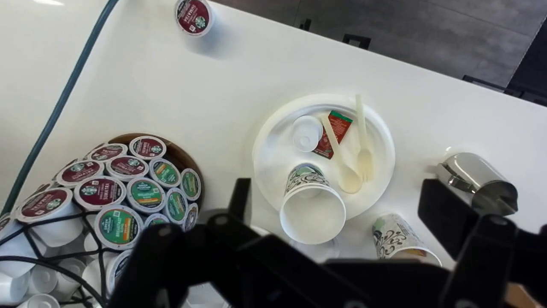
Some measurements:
### Would a 3 cm slot accommodate the small white container seen at (307, 132) widthwise? Return JSON.
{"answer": false}

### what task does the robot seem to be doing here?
It seems to be handling coffee supplies and disposable tableware on a white table.

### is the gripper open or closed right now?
Open

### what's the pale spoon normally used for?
It's used for stirring drinks or scooping up food.

